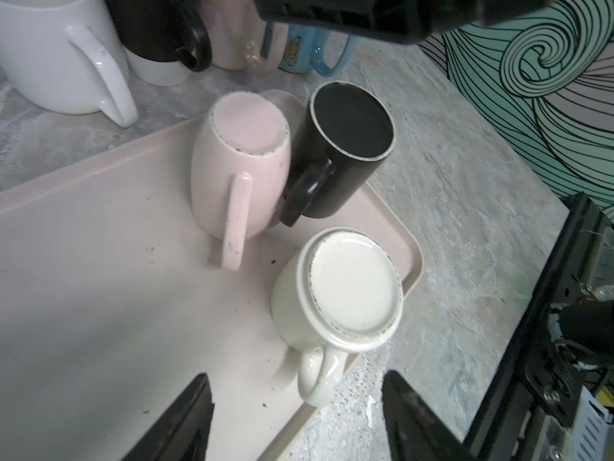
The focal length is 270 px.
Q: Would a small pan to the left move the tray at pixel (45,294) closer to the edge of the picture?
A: no
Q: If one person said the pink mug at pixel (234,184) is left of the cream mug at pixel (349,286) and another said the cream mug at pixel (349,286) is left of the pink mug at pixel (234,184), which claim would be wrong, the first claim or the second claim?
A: the second claim
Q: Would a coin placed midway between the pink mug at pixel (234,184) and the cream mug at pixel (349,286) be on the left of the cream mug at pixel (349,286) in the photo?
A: yes
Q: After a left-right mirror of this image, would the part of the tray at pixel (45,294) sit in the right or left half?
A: right
